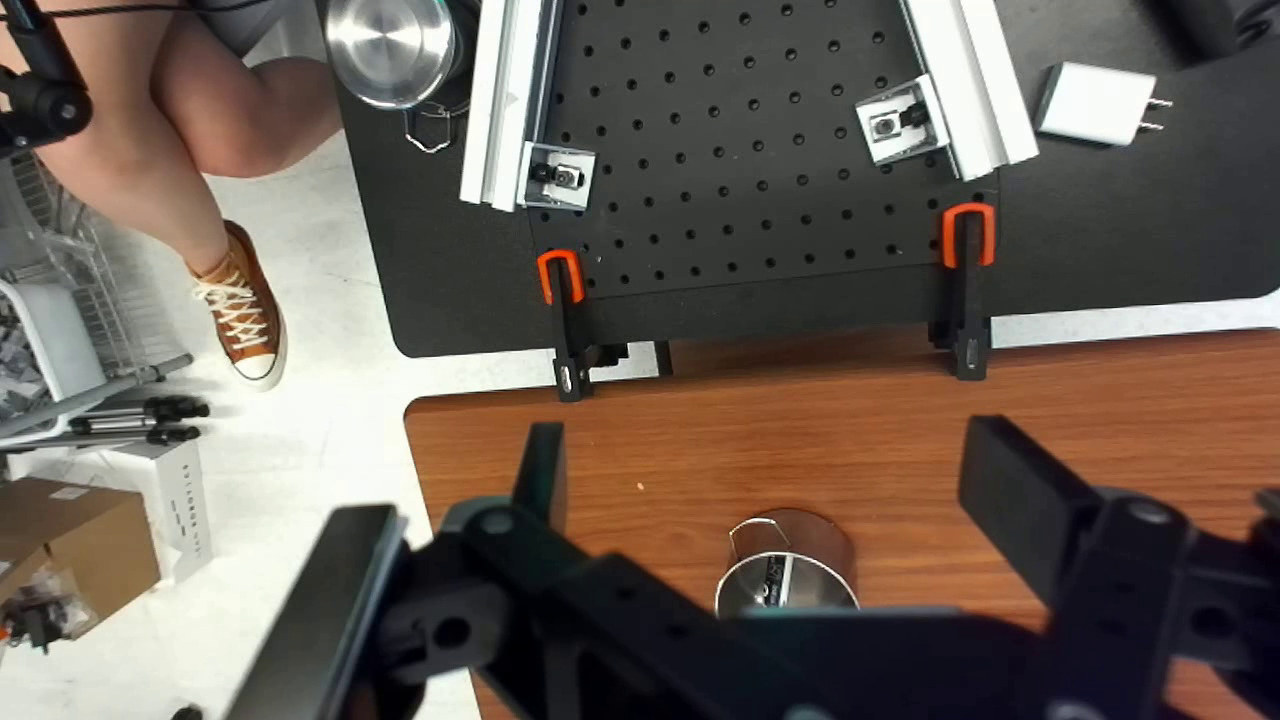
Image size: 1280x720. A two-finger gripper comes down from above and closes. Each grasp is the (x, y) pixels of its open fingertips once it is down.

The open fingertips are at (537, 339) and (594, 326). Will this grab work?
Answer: Yes

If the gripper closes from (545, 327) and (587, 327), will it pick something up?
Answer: Yes

